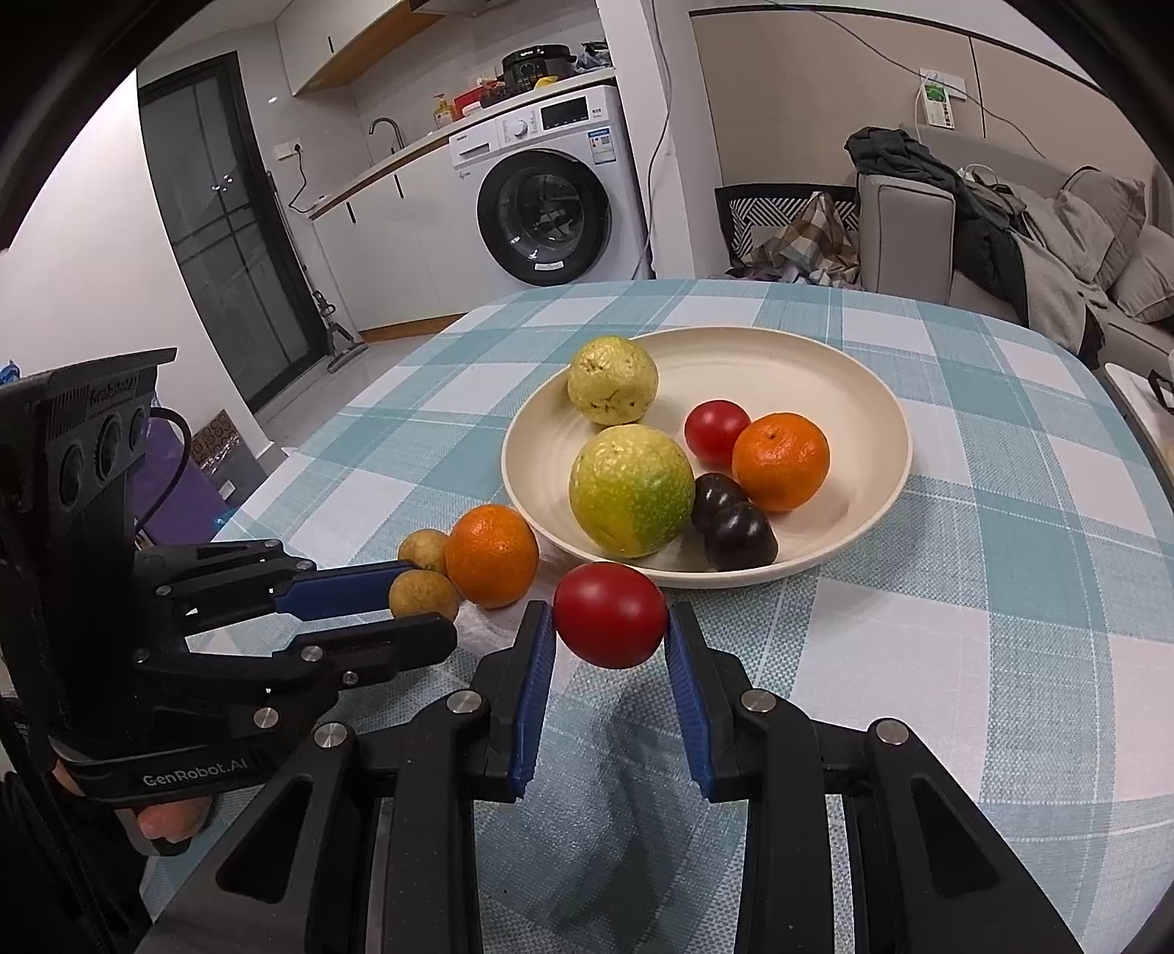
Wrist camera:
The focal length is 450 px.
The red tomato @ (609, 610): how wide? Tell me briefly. Just about 0.031m.
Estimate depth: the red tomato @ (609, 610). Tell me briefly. Approximately 0.110m.
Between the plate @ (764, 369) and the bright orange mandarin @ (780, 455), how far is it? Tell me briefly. approx 0.121m
